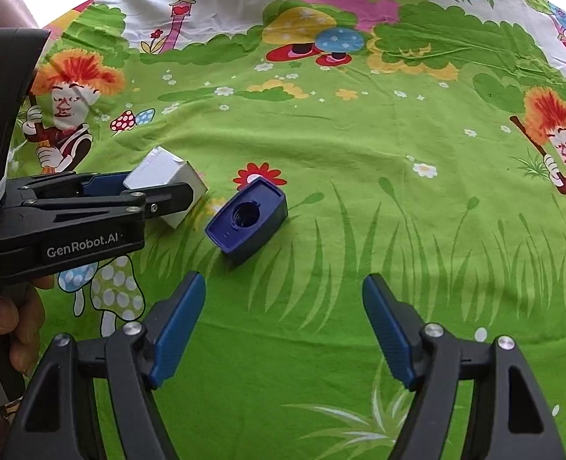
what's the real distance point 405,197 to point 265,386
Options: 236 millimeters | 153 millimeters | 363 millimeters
153 millimeters
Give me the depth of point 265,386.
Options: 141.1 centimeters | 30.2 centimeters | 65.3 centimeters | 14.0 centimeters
14.0 centimeters
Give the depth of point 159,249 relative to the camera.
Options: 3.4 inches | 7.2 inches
7.2 inches
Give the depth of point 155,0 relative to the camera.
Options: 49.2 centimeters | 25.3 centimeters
25.3 centimeters
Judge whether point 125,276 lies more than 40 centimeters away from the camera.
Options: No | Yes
No
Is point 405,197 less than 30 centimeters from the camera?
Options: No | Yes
Yes
